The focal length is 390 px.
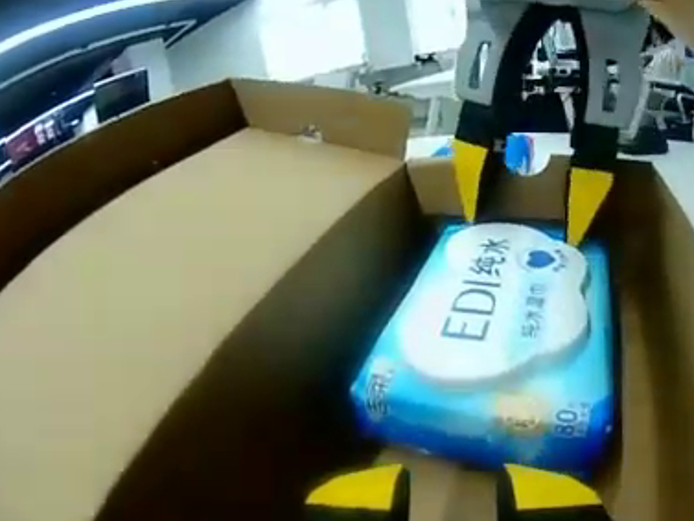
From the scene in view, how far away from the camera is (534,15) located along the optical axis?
0.483ft

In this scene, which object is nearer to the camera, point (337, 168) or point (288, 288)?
point (288, 288)

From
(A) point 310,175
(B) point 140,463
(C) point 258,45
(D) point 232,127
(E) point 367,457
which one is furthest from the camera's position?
(C) point 258,45

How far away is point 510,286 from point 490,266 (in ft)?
0.060

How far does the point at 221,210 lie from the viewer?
19.0 centimetres

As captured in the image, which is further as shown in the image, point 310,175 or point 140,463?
point 310,175

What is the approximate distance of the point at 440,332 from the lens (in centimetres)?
14.7

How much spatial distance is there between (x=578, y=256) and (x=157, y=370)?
0.184 m

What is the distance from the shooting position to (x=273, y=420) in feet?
0.459

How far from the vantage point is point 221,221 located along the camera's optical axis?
181 millimetres

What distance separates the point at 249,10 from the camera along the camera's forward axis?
4470 millimetres

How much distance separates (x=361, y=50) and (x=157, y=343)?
4.785m

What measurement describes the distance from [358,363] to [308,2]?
17.002ft

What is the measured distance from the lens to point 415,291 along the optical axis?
0.177 metres

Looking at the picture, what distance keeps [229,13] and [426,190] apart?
5.902 meters

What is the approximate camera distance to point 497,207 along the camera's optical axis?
0.732 ft

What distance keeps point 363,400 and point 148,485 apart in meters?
0.092

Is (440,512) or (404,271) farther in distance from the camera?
(404,271)

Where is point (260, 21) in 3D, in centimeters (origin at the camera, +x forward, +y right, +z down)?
(448.2, -137.9, -322.4)

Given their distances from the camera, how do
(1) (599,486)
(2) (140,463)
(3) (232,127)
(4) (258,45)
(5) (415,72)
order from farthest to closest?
(4) (258,45), (5) (415,72), (3) (232,127), (1) (599,486), (2) (140,463)

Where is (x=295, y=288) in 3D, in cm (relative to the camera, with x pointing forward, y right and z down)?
(15.6, -2.1, 1.1)

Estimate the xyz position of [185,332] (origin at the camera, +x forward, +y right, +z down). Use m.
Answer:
(0.126, -0.058, 0.023)

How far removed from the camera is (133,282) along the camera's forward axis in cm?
14.6
